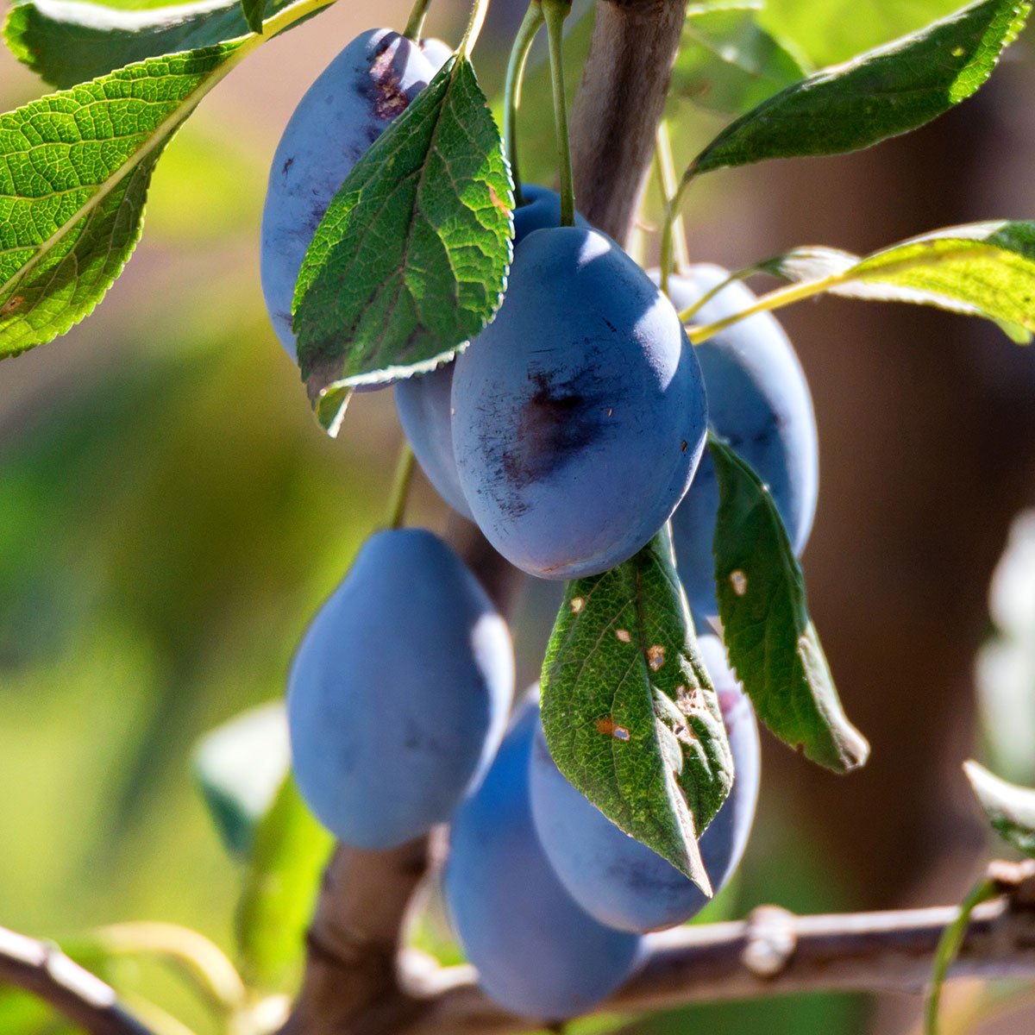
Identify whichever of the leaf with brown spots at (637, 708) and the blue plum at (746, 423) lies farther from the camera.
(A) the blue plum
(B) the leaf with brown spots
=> (A)
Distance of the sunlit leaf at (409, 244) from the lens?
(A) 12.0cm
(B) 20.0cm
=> (B)
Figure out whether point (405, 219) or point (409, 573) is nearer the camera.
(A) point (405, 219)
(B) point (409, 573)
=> (A)
